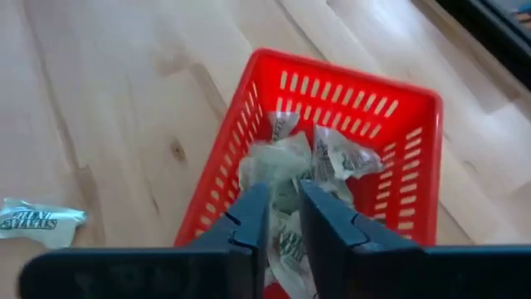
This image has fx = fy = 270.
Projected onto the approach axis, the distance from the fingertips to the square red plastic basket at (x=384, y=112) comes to 7.4 cm.
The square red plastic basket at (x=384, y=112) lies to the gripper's right.
